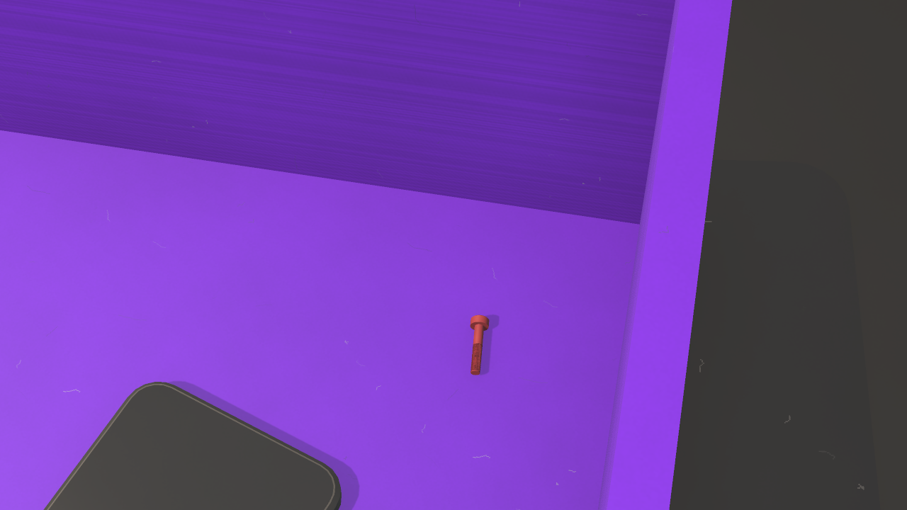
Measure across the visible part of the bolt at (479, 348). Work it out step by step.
Real span ≈ 1.8 cm
Endpoints: (479, 315), (479, 373)
Span in pixels = 373 - 315 = 58 px
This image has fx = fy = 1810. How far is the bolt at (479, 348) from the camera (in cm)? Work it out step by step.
Depth = focal length · real span / span in pixels = 1810 · 1.8 / 58 = 56.2 cm
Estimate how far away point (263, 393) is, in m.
0.544
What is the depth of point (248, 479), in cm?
52.0
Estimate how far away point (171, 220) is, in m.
0.578
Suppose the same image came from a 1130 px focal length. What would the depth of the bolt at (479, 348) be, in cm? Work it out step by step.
Depth = focal length · real span / span in pixels = 1130 · 1.8 / 58 = 35.1 cm
